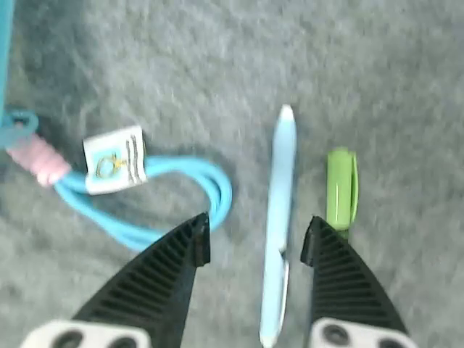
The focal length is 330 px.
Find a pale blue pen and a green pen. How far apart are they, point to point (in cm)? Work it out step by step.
Pale blue pen: pixel (278, 202), depth ~ 17.5 cm
Green pen: pixel (341, 188), depth ~ 16.5 cm
Offset across the image ~ 3.1 cm
Depth offset = 17.5 - 16.5 = 1.0 cm
Total distance = sqrt(offset across the image**2 + depth offset**2) = sqrt(3.1**2 + 1.0**2) = 3.3 cm
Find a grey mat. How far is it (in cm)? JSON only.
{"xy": [217, 59], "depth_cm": 15.9}
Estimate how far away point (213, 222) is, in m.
0.172
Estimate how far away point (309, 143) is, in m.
0.171
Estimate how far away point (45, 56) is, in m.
0.154
